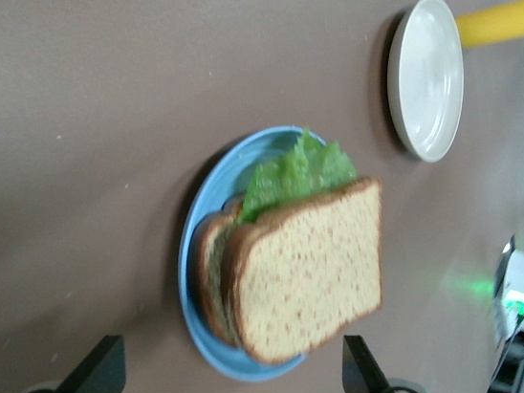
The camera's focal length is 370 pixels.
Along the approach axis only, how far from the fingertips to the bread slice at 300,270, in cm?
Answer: It's 9.8 centimetres.
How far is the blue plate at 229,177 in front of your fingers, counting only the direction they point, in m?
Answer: I'd say 0.116 metres.
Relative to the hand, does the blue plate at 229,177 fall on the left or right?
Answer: Confirmed: left.
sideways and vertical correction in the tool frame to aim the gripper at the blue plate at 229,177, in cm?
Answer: It's 1.2 centimetres to the left and 7.1 centimetres up in the gripper's frame.
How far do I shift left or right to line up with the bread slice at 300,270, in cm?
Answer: 4.0 centimetres to the right or so.
